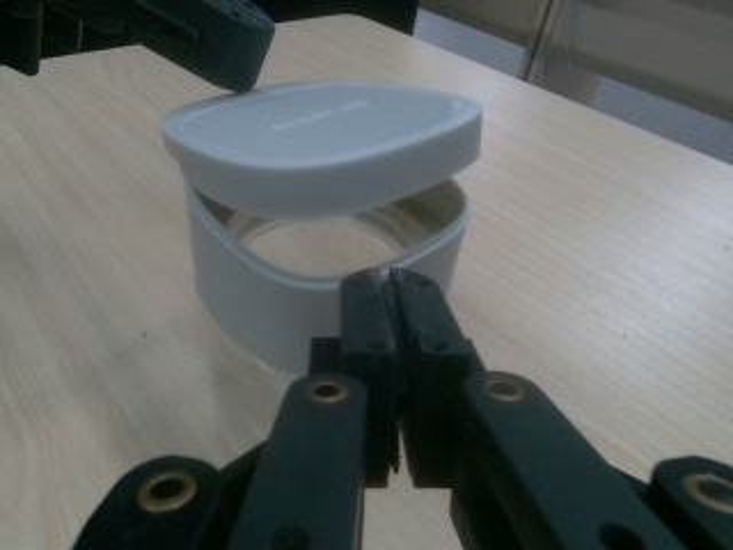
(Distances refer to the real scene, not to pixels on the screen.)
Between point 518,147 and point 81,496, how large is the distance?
0.385 meters

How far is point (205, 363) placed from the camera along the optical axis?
21.9 centimetres

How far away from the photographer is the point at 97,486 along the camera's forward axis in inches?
6.82

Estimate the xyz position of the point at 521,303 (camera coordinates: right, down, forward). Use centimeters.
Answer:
(8.3, 1.5, 27.5)

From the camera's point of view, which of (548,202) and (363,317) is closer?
(363,317)

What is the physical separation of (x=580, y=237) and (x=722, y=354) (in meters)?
0.102

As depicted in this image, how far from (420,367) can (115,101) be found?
0.420m

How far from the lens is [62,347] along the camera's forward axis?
216 mm

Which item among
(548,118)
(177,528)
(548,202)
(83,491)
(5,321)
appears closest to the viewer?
(177,528)

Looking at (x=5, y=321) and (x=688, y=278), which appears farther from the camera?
(x=688, y=278)

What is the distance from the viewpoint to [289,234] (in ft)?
0.969

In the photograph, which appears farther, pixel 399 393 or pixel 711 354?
pixel 711 354

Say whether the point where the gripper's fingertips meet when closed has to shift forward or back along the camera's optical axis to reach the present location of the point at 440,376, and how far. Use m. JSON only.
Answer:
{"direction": "back", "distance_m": 0.039}

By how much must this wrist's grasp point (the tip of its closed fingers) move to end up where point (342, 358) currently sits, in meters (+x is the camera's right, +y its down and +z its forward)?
(-0.006, 0.006, -0.036)

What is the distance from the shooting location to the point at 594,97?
7.063ft

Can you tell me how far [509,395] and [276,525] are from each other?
36 mm

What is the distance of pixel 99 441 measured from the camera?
0.186 metres

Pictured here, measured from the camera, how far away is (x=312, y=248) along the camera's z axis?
0.288 metres

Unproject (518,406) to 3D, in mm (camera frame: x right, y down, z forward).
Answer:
(20, 17, 66)

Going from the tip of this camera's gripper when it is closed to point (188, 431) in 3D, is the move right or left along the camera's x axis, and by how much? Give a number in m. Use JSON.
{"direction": "left", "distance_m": 0.073}

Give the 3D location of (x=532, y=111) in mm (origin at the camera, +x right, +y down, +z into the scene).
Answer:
(158, -157, 484)

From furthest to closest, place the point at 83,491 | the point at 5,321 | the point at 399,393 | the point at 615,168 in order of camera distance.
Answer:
the point at 615,168
the point at 5,321
the point at 83,491
the point at 399,393

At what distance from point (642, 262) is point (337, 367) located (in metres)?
0.296

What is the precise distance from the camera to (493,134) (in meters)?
0.433

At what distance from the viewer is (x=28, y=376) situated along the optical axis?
0.202m

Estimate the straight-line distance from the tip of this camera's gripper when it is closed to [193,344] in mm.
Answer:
142
